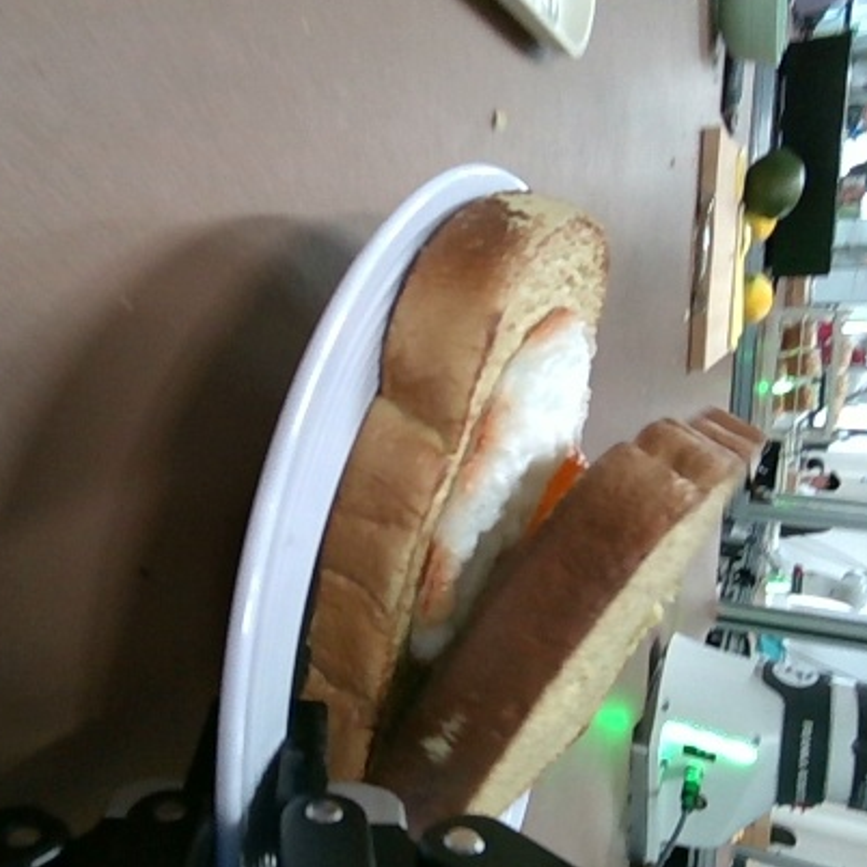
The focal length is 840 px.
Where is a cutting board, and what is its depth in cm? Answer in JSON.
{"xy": [717, 270], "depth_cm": 87.8}
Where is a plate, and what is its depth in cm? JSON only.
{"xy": [335, 387], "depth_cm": 14.6}
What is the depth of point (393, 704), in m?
0.166
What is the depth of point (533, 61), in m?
0.335
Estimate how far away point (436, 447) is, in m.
0.156
